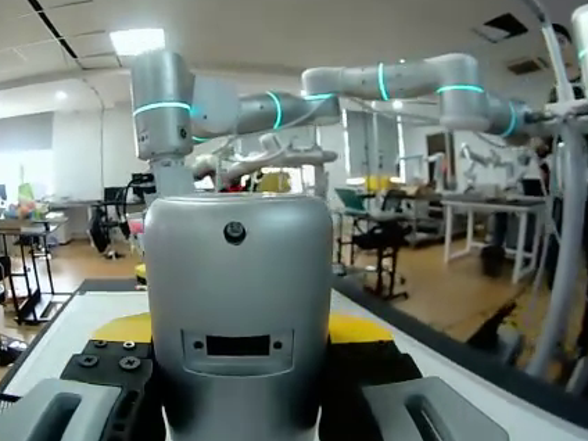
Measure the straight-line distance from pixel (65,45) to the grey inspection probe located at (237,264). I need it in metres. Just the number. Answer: 3.65
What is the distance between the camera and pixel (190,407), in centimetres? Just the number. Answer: 7
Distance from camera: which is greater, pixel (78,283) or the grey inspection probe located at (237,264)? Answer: pixel (78,283)
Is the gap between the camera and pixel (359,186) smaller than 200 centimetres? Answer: no
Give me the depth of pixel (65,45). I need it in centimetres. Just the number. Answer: 204
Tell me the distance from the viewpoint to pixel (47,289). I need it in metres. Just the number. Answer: 2.01
